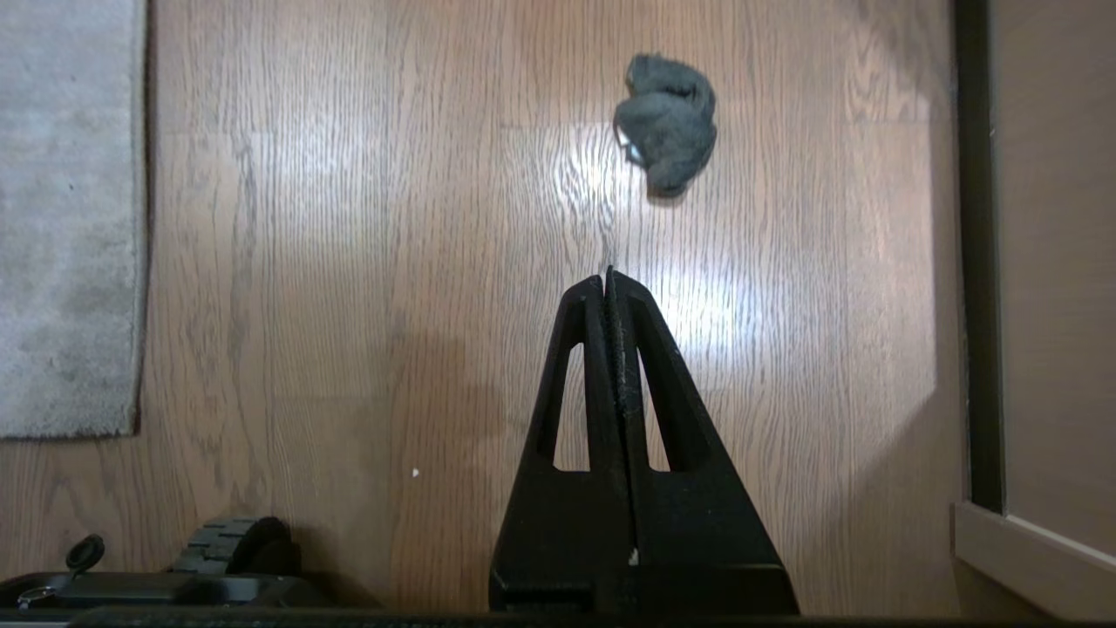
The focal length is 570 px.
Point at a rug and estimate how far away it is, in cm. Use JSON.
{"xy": [71, 40], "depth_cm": 63.0}
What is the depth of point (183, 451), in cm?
61.8
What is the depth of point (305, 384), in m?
0.62
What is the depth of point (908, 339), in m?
0.61
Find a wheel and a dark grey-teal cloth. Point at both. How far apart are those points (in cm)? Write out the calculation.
Wheel: at (241, 543), depth ≈ 51.5 cm
Dark grey-teal cloth: at (664, 119), depth ≈ 57.3 cm
Difference in the image plane ≈ 57.2 cm
Depth difference = 57.3 - 51.5 = 5.8 cm
Total distance = sqrt(difference in the image plane^2 + depth difference^2) = sqrt(57.2^2 + 5.8^2) = 57.5 cm
